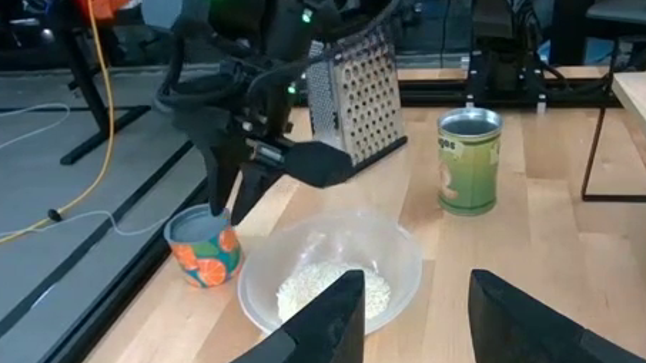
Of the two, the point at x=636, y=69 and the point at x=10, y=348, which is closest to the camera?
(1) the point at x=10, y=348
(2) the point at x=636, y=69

(2)

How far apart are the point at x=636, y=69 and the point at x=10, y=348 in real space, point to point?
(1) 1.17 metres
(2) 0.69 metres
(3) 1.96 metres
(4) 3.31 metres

(3)

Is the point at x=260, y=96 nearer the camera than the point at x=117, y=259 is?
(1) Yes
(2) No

(1)

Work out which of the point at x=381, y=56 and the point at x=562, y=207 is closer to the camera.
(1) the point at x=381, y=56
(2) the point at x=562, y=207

(2)

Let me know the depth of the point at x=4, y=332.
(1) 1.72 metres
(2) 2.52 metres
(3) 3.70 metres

(1)

